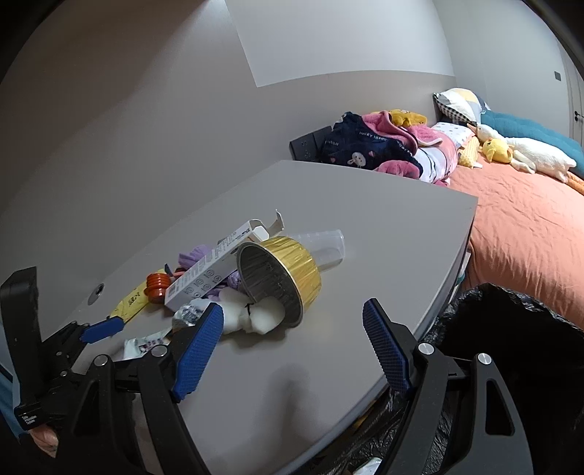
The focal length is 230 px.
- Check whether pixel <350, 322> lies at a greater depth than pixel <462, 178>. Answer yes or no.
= No
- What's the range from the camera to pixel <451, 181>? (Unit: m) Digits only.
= 0.752
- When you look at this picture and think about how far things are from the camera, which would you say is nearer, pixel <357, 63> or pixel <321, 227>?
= pixel <321, 227>
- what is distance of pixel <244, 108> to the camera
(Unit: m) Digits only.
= 0.467
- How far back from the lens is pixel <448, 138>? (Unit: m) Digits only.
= 0.679
